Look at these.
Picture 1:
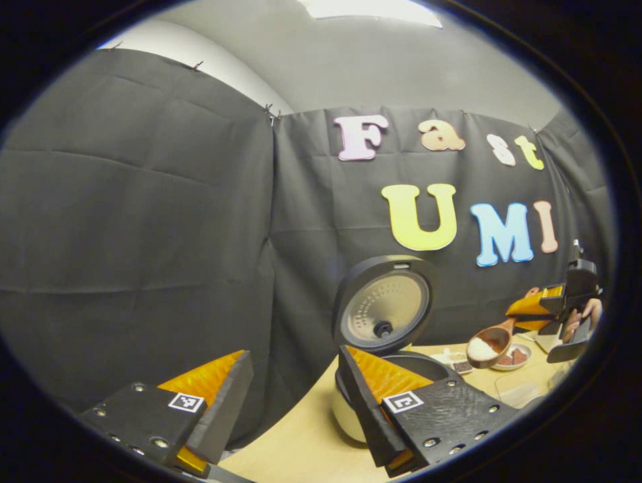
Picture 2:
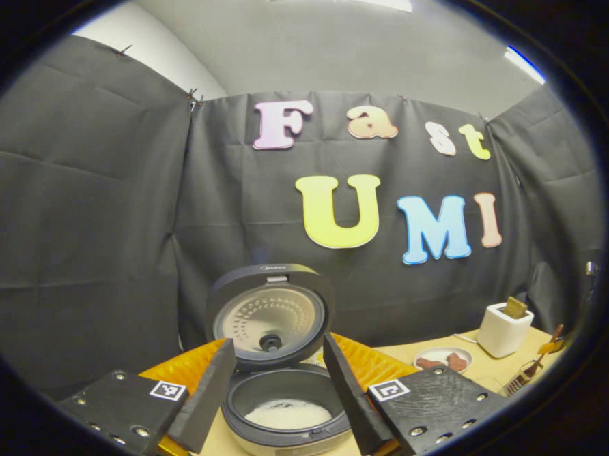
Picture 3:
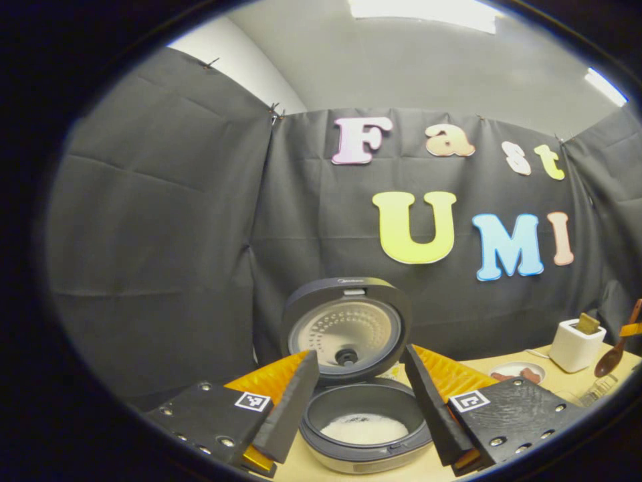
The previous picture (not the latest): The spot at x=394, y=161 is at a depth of 0.92 meters.
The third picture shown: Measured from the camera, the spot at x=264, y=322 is 0.86 meters away.
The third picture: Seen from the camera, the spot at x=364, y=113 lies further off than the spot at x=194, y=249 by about 0.32 meters.
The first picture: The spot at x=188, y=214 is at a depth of 0.62 meters.
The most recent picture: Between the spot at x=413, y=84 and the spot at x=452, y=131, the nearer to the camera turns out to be the spot at x=452, y=131.
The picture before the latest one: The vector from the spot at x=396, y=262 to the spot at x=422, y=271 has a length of 0.14 meters.
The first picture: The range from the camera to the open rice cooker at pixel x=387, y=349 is 0.42 meters.
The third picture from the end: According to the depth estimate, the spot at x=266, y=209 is 1.01 meters from the camera.
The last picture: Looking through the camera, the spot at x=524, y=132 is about 0.71 meters away.
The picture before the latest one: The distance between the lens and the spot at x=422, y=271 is 0.83 meters.
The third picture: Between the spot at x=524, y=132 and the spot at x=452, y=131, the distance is 0.61 meters.
